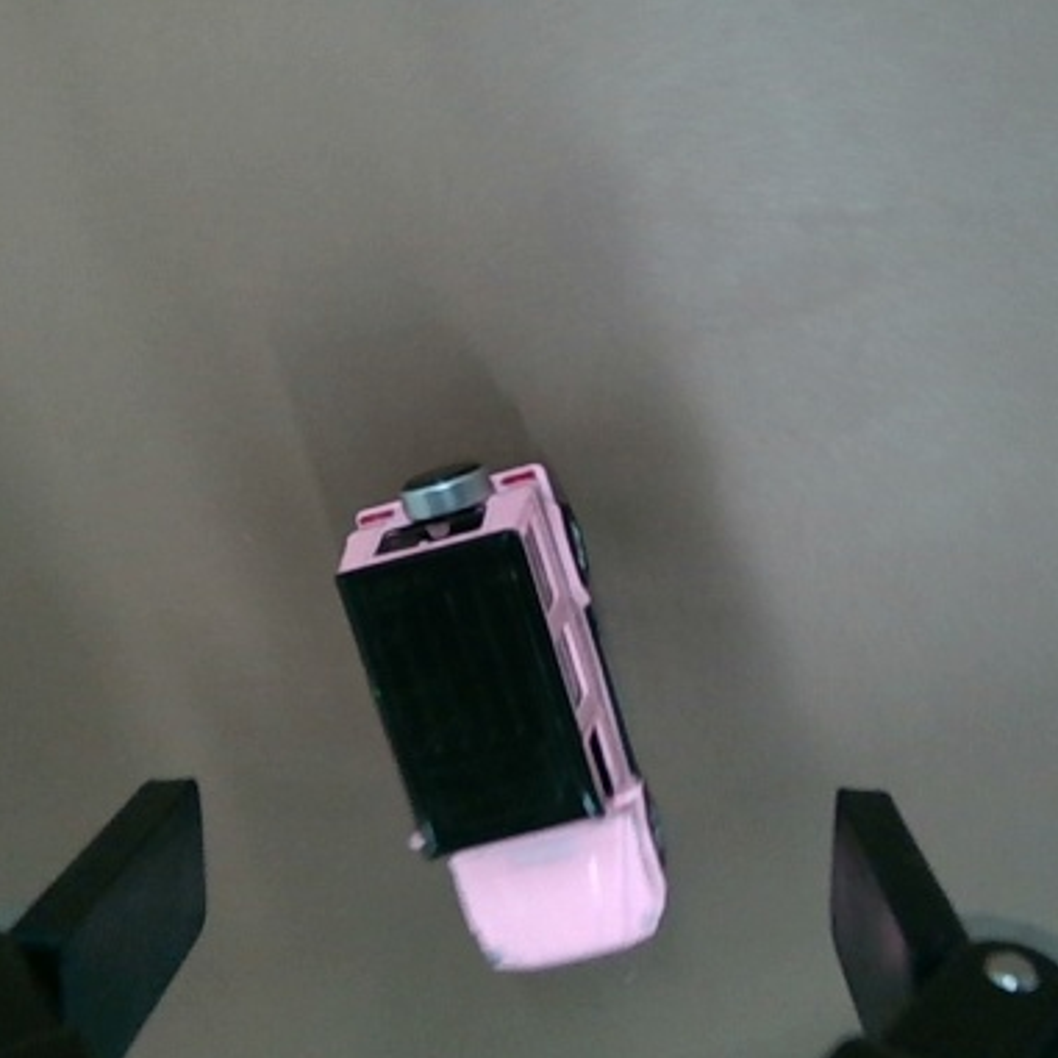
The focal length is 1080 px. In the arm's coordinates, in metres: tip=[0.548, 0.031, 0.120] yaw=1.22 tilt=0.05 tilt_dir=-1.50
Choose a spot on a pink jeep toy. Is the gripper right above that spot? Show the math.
Pink jeep toy: pixel (465, 570)
Going straight down, the gripper lands at: (555, 677)
Gap right in the image ~ -0.018 m
Gap up in the image ~ 0.022 m
Image right, in the arm's axes = (cos(yaw), sin(yaw)) = (cos(1.22), sin(1.22)) = (0.344, 0.939)
Image up, in the arm's axes = (-sin(yaw), cos(yaw)) = (-0.939, 0.344)
Move = gap right * image right + gap up * image up = -0.018 * (0.344, 0.939) + 0.022 * (-0.939, 0.344) = (-0.027, -0.009) m
New position = tip + move = (0.548, 0.031) + (-0.027, -0.009) = (0.521, 0.022) m
Distance to move = sqrt((-0.027)**2 + (-0.009)**2) = 0.028 m
Lined up (within 0.02 m)? 0.028 >= 0.02, so no
